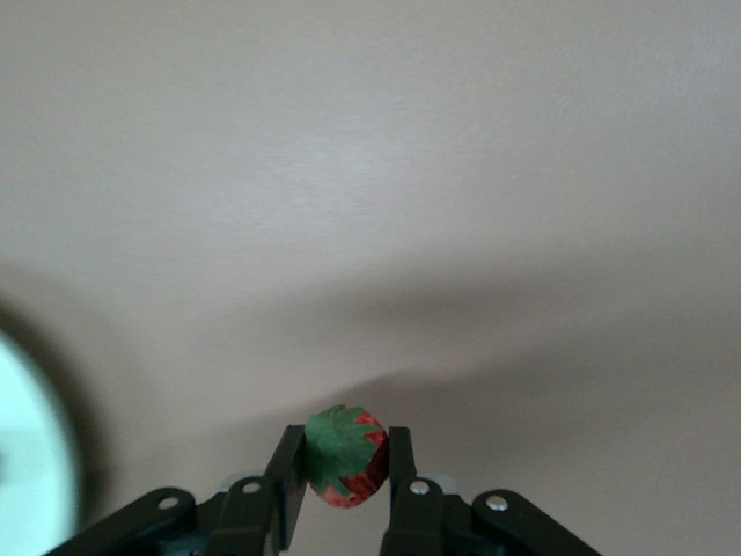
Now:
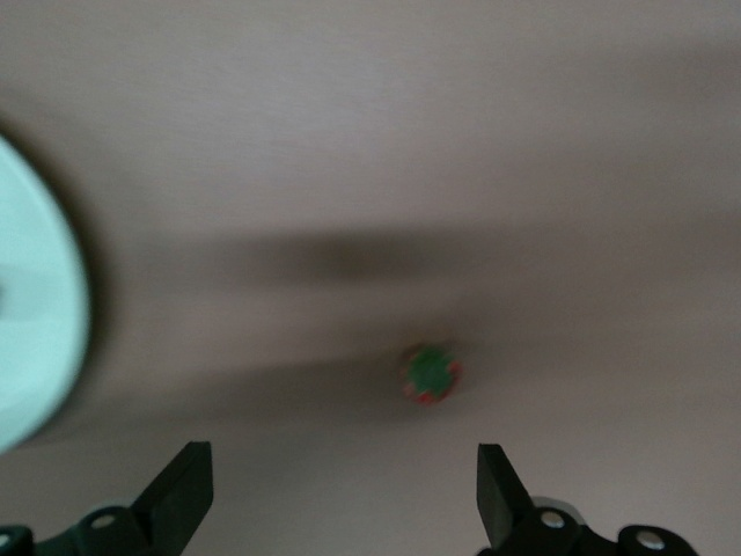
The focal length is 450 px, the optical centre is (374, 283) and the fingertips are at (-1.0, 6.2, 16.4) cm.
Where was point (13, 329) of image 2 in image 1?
[15, 495]
